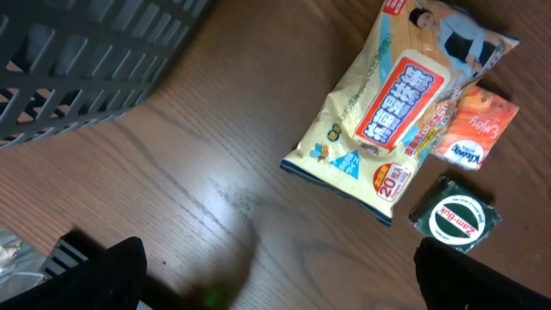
Ignoring sideways offset, the packet @ x=485, y=115 is ahead of the fingertips along the approach axis by 18.4 cm.
With respect to the gripper tips, the lateral displacement of the packet @ x=485, y=115 is 19.9 cm to the right.
